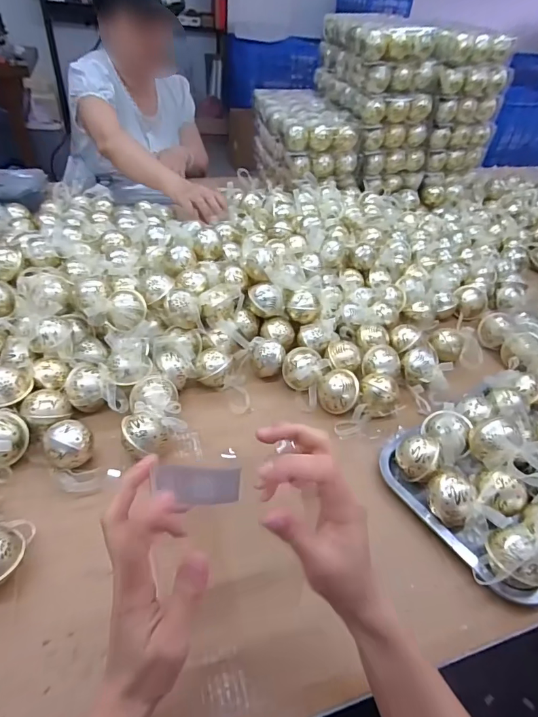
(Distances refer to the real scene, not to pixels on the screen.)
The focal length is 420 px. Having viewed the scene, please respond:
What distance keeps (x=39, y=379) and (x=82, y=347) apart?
0.069 meters

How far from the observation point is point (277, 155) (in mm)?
1037

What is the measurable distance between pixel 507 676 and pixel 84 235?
1.409m

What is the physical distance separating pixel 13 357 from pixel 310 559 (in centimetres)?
48.1

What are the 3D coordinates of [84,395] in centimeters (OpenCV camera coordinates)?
(-23.3, 4.7, 52.8)

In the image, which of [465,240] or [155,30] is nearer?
[465,240]

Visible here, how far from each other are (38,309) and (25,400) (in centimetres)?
12.1

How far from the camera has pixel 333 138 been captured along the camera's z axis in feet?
3.048

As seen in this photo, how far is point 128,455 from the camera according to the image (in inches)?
18.89

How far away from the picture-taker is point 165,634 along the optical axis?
0.250 meters

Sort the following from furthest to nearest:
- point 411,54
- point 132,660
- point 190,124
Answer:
point 190,124, point 411,54, point 132,660

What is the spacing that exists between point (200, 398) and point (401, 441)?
0.273 metres

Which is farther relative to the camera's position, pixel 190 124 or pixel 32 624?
pixel 190 124

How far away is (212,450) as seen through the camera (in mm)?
529

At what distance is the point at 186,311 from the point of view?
0.593 m

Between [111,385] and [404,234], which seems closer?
[111,385]

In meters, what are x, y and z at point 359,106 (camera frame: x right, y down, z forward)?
(0.209, -0.583, 0.969)

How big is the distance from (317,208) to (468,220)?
16.36 inches

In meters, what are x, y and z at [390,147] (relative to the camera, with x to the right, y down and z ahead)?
(0.292, -0.507, 1.006)

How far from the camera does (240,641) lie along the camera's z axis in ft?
1.479

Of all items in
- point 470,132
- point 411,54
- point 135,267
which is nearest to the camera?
point 135,267

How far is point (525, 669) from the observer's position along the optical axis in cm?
104.8

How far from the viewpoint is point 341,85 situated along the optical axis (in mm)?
1024
